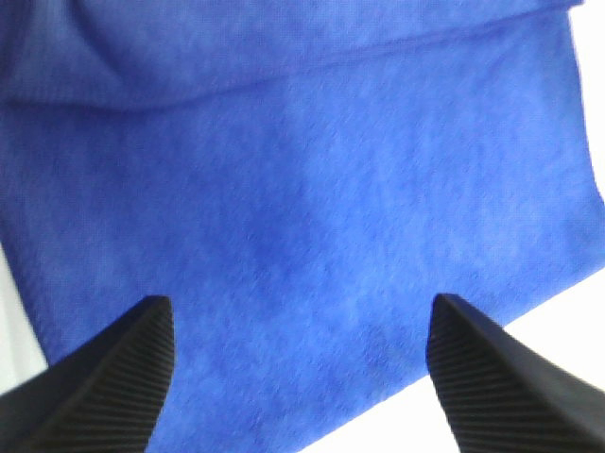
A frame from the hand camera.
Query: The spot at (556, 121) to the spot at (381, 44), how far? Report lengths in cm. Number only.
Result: 14.3
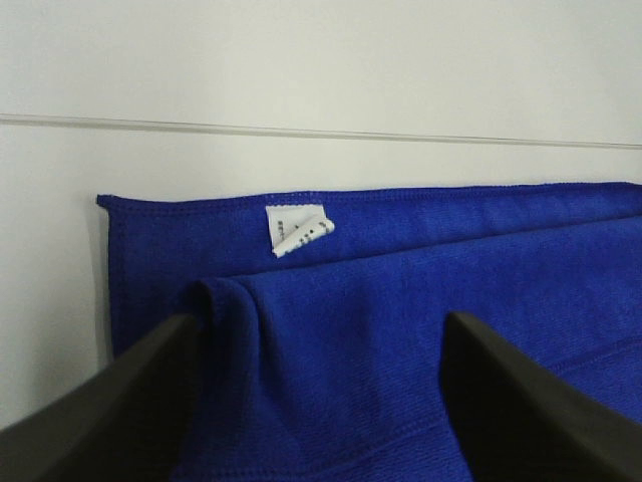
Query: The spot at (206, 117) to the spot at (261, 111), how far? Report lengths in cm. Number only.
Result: 2.5
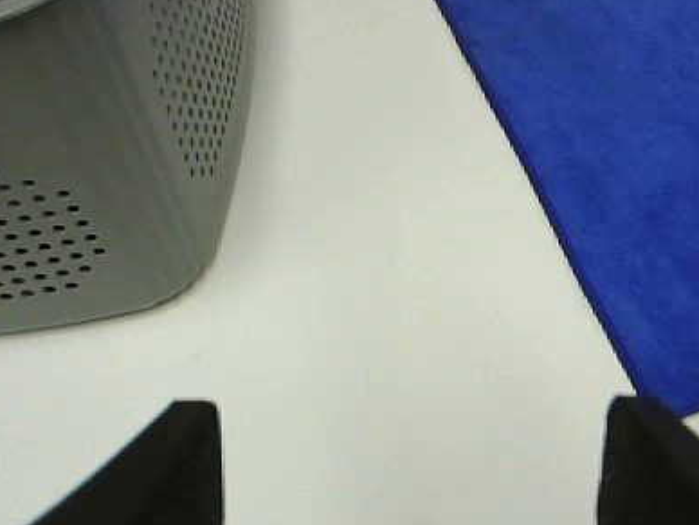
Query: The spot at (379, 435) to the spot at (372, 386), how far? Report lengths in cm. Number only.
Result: 2.6
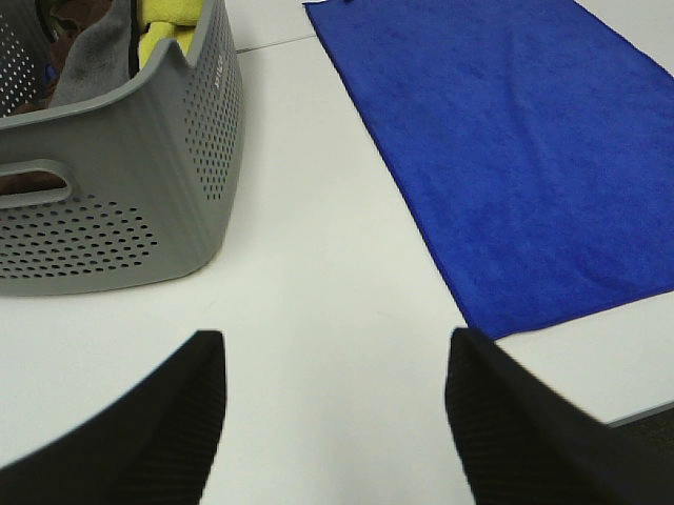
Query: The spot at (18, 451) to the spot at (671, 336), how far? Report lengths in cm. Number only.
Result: 47.5
